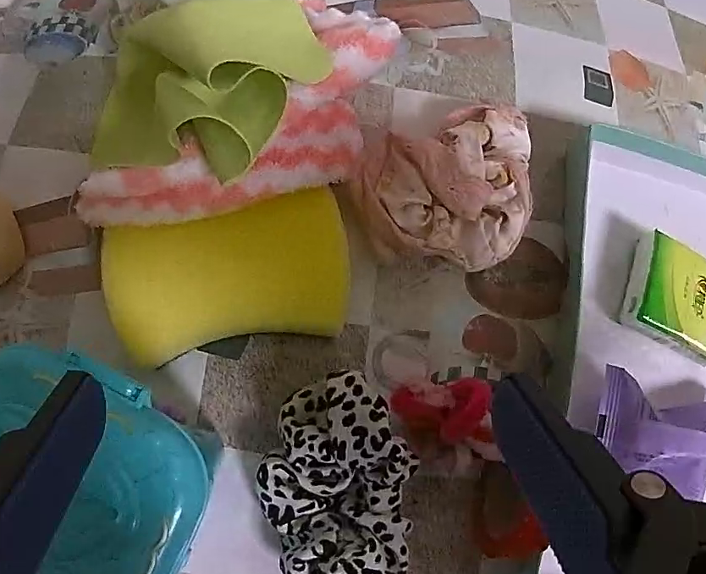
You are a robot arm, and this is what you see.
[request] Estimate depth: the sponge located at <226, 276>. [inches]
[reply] Roughly 7.6 inches.
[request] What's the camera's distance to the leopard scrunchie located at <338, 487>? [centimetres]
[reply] Roughly 18.4 centimetres.
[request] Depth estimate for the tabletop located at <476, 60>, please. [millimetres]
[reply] Roughly 261 millimetres.
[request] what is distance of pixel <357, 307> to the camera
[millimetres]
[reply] Roughly 227 millimetres.
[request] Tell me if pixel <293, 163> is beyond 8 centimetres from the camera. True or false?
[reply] True.
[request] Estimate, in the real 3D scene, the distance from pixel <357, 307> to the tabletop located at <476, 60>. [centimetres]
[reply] Roughly 15.2 centimetres.
